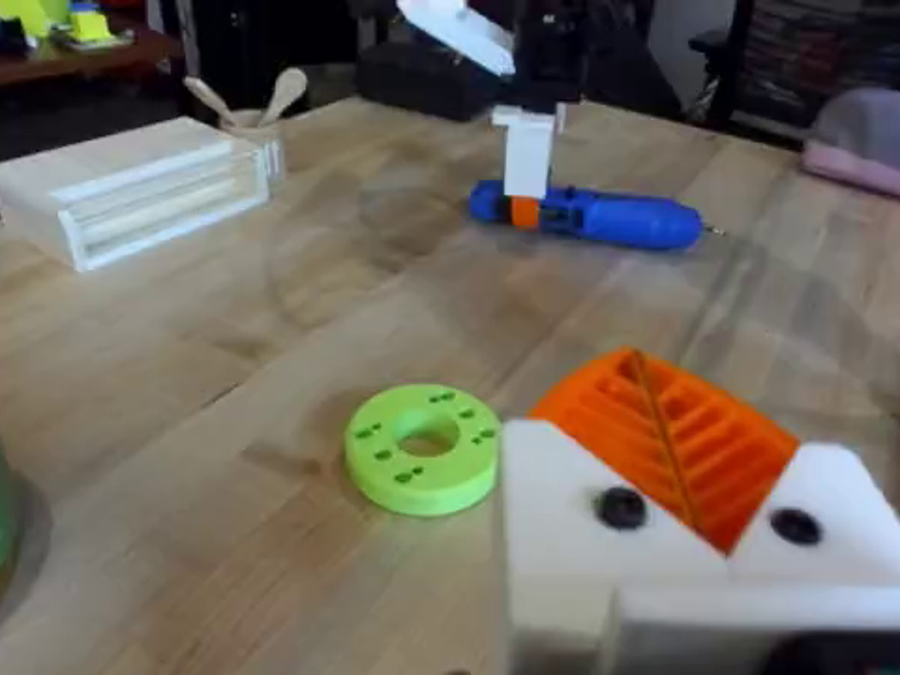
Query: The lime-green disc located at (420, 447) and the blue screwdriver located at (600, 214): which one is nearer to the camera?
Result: the lime-green disc
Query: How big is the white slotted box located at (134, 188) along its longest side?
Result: 237 mm
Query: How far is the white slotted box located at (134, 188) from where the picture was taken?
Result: 564 mm
